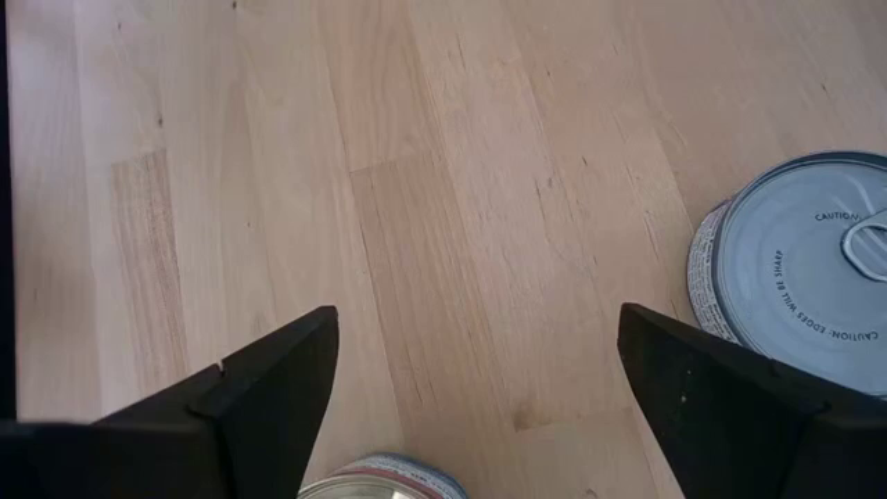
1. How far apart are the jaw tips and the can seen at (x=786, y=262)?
The Euclidean distance from the gripper fingertips to the can seen at (x=786, y=262) is 12.1 cm.
